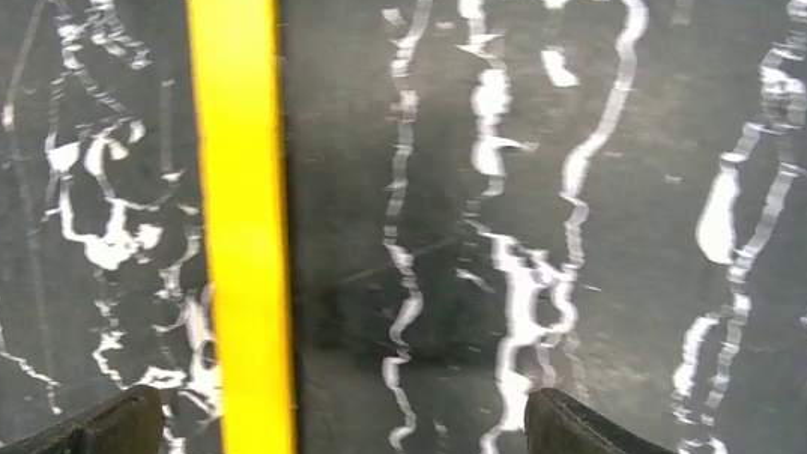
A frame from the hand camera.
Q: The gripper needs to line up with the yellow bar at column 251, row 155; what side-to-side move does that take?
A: 2.5 centimetres left
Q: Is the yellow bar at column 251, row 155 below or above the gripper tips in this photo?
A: above
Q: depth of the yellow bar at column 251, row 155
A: 17.9 centimetres
